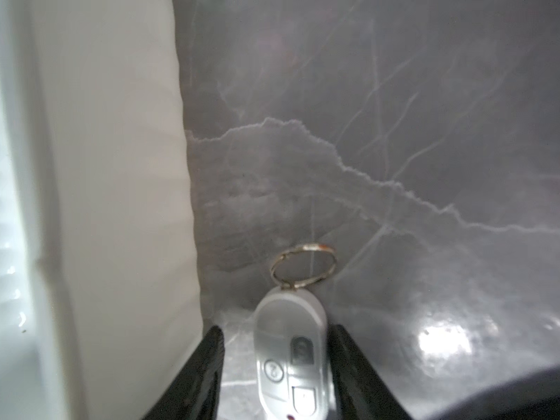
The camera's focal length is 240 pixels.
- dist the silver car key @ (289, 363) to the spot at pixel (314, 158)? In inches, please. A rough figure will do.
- 3 in
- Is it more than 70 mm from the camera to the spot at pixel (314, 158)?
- yes
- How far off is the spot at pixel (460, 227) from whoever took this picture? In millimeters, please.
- 81 mm
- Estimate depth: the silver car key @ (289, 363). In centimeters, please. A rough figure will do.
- 9 cm
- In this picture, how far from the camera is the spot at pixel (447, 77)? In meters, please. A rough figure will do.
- 0.08 m
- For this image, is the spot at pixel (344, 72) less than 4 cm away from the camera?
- no
